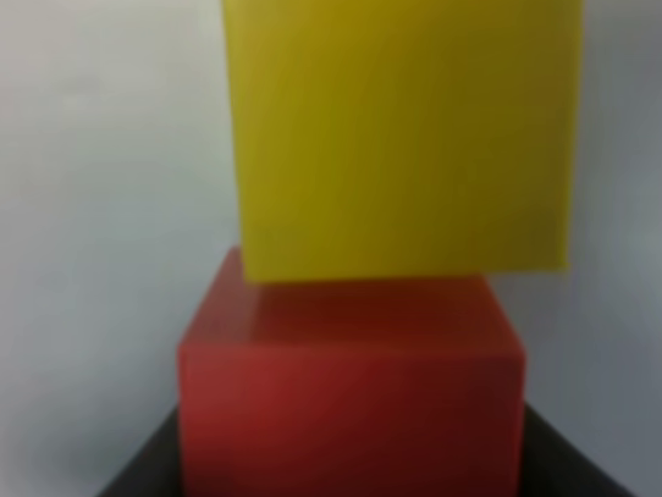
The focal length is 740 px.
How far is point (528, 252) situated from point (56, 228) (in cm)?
7.6

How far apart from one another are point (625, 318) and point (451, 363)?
0.06m

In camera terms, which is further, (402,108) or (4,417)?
(4,417)

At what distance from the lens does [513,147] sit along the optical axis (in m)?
0.09

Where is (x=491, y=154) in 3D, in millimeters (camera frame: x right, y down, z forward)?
(18, -11, 85)

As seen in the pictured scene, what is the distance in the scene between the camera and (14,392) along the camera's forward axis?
0.13m

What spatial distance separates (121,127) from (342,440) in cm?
6.0

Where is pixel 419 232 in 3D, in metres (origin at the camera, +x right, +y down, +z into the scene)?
(0.010, -0.002, 0.087)

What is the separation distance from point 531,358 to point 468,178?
0.201 ft

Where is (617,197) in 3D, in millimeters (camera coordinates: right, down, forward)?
(48, -9, 127)

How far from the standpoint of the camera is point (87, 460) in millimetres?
100

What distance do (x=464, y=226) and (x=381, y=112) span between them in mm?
17

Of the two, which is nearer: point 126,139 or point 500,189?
point 500,189

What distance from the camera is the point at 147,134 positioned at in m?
0.12

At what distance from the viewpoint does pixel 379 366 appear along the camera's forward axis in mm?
92

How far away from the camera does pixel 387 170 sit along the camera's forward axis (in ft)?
0.28

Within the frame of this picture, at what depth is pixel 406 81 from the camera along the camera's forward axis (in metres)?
0.08

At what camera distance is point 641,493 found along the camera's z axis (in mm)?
95

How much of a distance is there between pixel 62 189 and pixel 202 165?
0.075 ft

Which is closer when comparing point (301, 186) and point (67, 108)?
point (301, 186)

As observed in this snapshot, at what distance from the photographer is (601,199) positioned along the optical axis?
12.7 centimetres
